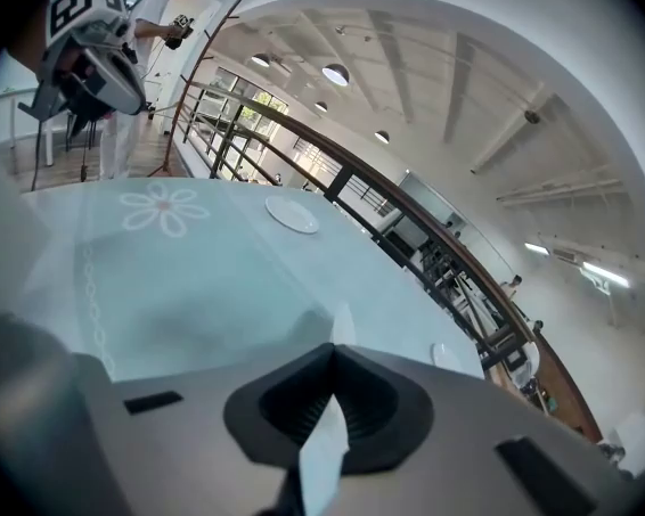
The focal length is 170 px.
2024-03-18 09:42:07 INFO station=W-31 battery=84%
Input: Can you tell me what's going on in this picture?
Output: A wide-angle view from a gripper looks across a pale blue-green tabletop with a flower design, next to a railing in a bright, high-ceilinged indoor space.
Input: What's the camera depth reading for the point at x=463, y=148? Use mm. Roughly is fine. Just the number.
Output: 3800
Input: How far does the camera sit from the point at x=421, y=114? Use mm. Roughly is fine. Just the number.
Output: 3867
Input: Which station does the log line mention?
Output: The log line gives the station as W-31.
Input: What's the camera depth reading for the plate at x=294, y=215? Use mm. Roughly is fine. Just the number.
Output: 450
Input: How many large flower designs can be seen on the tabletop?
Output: There is one large flower design.
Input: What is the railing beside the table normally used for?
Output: It keeps people from falling over the edge and gives them something to hold.
